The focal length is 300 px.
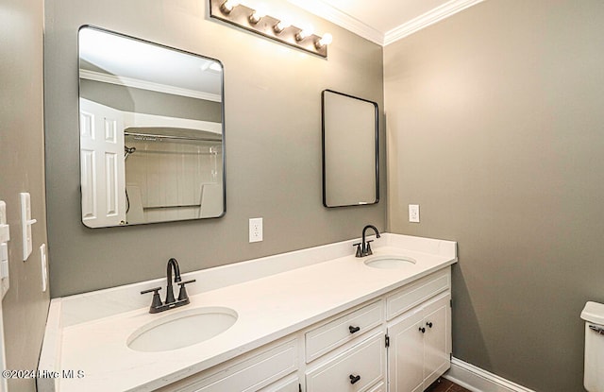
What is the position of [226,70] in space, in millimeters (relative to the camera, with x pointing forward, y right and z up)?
(1528, -382, 639)

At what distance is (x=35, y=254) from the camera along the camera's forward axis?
782 mm

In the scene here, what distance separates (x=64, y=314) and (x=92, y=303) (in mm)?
88

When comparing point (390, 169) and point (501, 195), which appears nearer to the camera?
point (501, 195)

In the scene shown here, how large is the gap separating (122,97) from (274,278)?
3.65 feet

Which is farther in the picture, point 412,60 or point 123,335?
point 412,60

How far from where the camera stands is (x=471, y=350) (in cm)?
194

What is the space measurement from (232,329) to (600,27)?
215 centimetres

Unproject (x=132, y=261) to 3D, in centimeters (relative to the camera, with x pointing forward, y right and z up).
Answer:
(126, -71, -27)

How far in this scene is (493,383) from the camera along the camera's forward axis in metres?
1.83

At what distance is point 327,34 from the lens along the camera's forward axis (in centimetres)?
188

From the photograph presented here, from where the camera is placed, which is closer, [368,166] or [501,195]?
[501,195]

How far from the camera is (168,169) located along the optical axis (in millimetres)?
1357

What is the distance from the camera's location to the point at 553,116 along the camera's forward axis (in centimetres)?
158

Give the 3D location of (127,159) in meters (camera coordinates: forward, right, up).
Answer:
(1.26, -0.73, 0.15)

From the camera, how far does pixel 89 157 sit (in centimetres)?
118

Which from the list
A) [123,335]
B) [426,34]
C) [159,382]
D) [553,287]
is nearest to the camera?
[159,382]

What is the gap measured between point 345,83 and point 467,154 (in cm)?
94

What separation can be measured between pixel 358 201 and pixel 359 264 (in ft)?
1.58

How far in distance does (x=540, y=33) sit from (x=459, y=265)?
1412mm

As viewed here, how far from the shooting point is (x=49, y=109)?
3.61 feet

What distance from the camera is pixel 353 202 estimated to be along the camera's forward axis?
214cm

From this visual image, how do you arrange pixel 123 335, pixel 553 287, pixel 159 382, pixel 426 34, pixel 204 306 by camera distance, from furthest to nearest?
pixel 426 34 → pixel 553 287 → pixel 204 306 → pixel 123 335 → pixel 159 382
